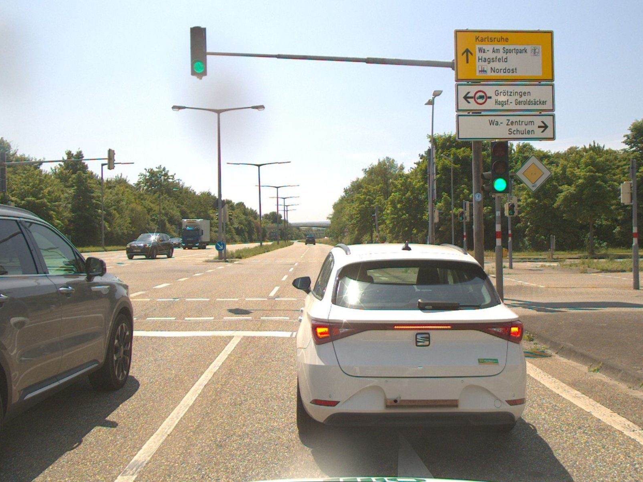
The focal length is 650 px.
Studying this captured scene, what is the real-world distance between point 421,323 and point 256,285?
1618cm

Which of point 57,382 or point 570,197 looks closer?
point 57,382

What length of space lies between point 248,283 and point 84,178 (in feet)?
192

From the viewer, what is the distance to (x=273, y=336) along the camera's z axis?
397 inches

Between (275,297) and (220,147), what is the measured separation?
25358 millimetres

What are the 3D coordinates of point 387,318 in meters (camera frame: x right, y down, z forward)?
(0.43, 0.49, 4.26)

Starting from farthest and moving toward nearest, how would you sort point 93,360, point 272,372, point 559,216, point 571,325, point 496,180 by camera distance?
1. point 559,216
2. point 496,180
3. point 571,325
4. point 272,372
5. point 93,360

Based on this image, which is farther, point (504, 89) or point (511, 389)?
point (504, 89)

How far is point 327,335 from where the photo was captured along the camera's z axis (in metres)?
4.45

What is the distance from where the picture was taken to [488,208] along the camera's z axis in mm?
57320

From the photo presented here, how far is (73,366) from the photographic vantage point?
539 centimetres

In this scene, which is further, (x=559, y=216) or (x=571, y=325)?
(x=559, y=216)

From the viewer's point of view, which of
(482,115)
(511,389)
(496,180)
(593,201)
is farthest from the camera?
(593,201)

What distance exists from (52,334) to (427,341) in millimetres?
2838

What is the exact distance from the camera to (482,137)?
1633cm

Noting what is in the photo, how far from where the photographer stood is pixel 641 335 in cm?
894

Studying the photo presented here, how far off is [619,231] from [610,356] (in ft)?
174

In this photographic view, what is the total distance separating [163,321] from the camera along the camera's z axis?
11654mm

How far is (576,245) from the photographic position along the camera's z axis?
188 ft

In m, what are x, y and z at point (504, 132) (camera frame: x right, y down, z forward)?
(4.65, -2.63, 16.37)

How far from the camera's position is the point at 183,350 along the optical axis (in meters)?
8.77

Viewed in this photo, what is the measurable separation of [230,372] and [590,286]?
14826 millimetres

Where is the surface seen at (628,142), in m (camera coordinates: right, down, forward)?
(26.94, -8.26, 56.14)
